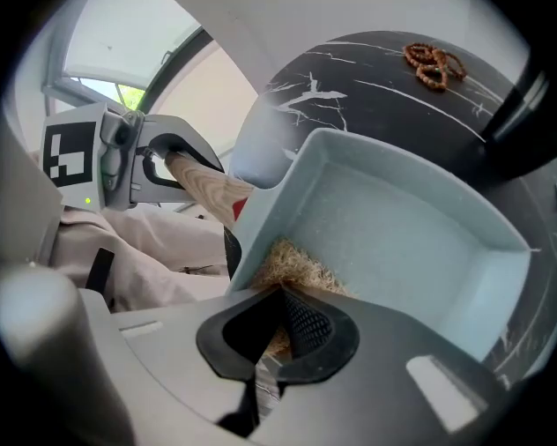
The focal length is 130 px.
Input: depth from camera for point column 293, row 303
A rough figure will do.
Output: 9 cm
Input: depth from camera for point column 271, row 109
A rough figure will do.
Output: 15 cm
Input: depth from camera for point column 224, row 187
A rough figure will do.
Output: 10 cm
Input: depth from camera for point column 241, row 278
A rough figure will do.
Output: 10 cm
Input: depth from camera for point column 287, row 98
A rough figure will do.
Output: 15 cm
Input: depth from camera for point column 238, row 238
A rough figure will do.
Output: 10 cm
